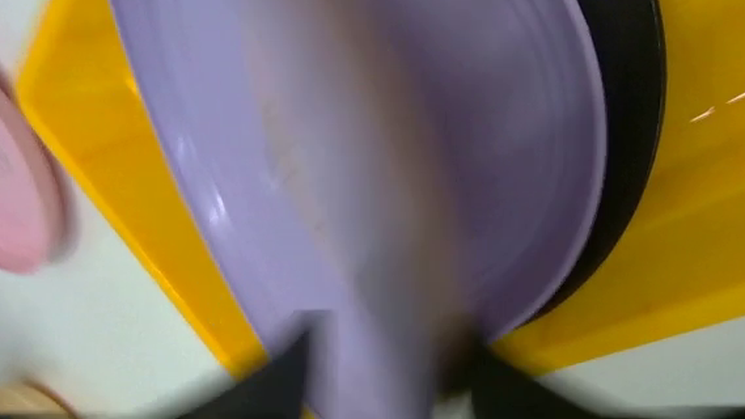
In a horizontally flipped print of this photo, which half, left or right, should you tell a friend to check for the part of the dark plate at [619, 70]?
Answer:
Left.
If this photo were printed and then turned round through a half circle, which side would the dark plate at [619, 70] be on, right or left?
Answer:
Left.
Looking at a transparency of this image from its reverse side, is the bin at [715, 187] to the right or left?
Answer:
Left.
